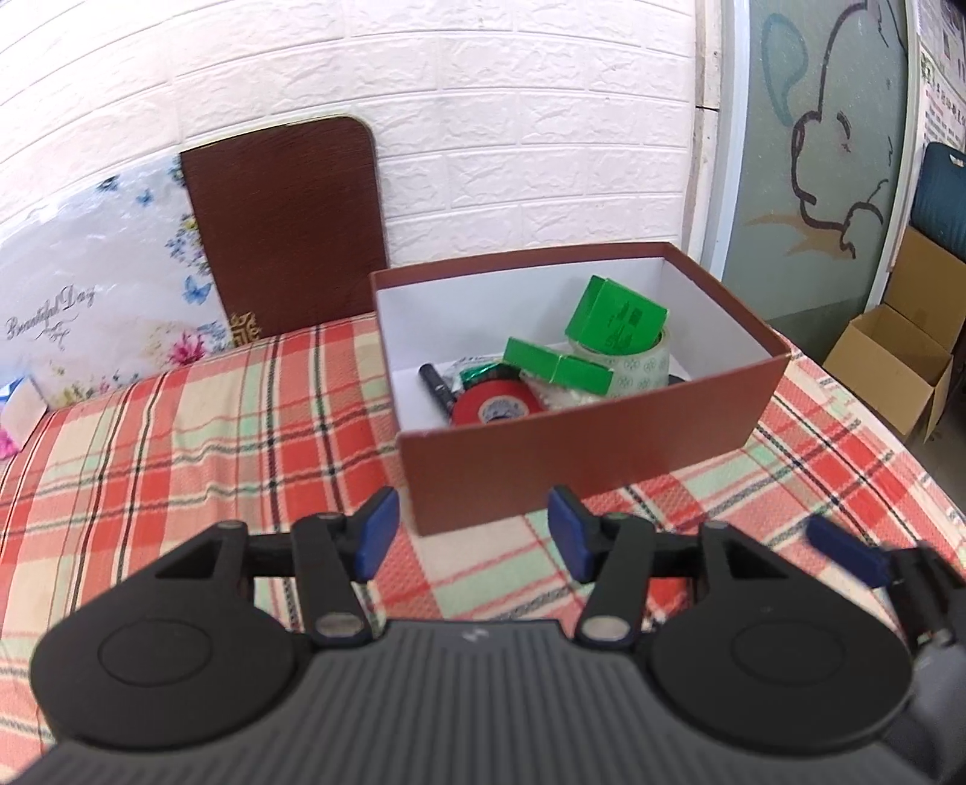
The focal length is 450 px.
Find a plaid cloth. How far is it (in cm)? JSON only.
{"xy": [266, 434], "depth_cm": 36.9}
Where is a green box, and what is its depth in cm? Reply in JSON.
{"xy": [615, 320], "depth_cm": 35.3}
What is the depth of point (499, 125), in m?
0.473
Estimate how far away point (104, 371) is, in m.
0.434
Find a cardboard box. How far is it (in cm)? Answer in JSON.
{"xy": [441, 311], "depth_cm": 37.6}
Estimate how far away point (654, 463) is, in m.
0.300
